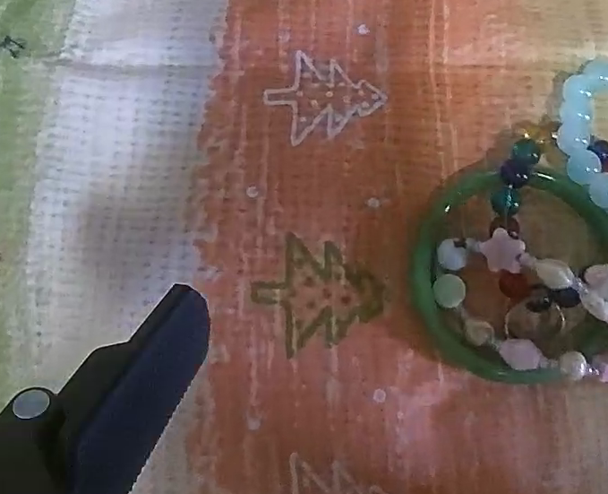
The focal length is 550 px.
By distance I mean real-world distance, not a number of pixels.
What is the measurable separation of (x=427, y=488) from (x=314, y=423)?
0.132 feet

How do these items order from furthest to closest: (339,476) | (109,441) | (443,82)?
(443,82) → (339,476) → (109,441)

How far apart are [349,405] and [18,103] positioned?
0.533ft

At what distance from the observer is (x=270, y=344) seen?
17.0cm

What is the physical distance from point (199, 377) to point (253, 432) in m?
0.024

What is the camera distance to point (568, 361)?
15.0cm

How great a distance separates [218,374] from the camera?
0.168 metres

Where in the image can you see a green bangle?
[423, 263]

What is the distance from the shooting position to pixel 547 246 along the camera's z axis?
17.0 cm

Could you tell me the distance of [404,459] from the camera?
161 millimetres

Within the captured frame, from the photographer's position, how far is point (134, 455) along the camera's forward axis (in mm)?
89

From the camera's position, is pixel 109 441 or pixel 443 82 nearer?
pixel 109 441

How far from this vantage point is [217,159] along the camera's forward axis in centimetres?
18.3

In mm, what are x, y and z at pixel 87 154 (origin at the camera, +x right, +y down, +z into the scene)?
(-79, -29, 185)

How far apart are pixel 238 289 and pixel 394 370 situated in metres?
0.054

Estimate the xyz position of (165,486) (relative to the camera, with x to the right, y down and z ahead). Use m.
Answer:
(-0.047, 0.077, 0.161)

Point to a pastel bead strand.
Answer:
[566, 290]

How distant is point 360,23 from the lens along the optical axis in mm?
189
